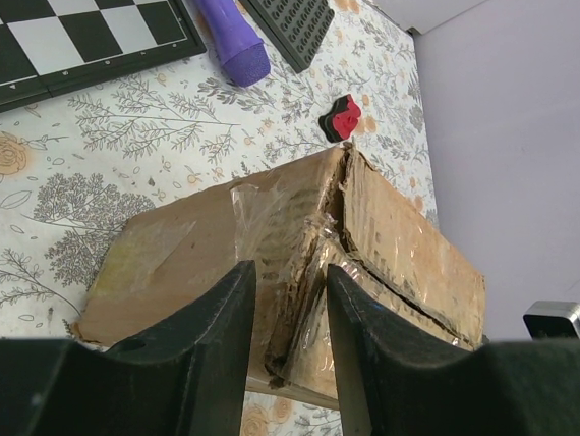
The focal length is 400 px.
Query: I'd like to know how much farther pixel x=240, y=103 is than pixel x=3, y=257 from where the camera is. Use cm. Reply in plain English.
Result: Pixel x=240, y=103 is farther from the camera than pixel x=3, y=257 by 17.6cm.
Query: I'd like to know how much farther pixel x=326, y=434 is than pixel x=316, y=310 from where the camera is. Use cm. Reply in plain English.
Result: Pixel x=326, y=434 is farther from the camera than pixel x=316, y=310 by 30.2cm.
Query: I'd like to know how much farther pixel x=521, y=101 is than pixel x=157, y=125 from where the camera is. Use cm. Reply in plain English.
Result: Pixel x=521, y=101 is farther from the camera than pixel x=157, y=125 by 35.5cm.
Query: Compute the depth of pixel x=15, y=95 in camera coordinates. Use cm. Reply in plain English.
Result: From the lens, pixel x=15, y=95 is about 26.2cm away.
